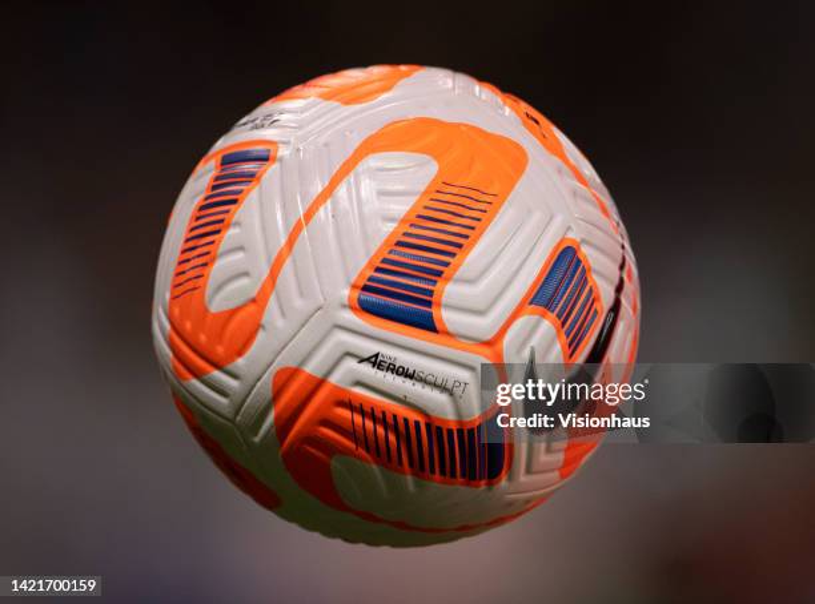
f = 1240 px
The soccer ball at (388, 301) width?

220 mm

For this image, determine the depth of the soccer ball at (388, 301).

538 mm

